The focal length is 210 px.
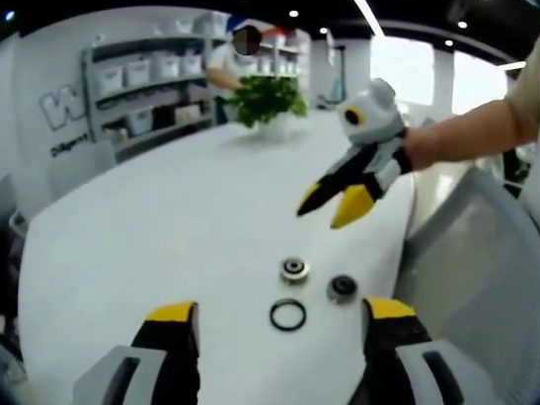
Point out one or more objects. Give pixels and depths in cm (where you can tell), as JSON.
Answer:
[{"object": "wheels", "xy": [295, 270], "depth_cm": 27.8}, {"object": "ring", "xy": [287, 314]}]

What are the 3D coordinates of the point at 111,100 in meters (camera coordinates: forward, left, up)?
(1.602, 1.750, 1.120)

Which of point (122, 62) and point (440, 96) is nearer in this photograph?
point (122, 62)

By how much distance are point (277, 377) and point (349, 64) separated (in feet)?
18.049

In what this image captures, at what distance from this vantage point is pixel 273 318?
233 mm

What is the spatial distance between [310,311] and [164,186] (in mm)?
543

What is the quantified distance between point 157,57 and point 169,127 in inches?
41.02

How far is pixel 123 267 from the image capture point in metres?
0.307

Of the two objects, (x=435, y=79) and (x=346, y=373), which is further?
(x=435, y=79)

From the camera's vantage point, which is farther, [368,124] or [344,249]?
[344,249]

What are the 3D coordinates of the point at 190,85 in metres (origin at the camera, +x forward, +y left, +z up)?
(2.445, 1.121, 1.626)

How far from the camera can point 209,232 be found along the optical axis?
1.274ft

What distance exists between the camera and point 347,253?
32.0 cm

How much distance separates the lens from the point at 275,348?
199 millimetres

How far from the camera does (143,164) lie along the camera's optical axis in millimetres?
811

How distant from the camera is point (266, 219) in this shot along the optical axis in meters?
0.412

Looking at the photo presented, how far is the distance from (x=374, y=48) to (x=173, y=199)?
209.69 inches

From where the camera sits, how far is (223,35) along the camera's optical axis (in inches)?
78.37
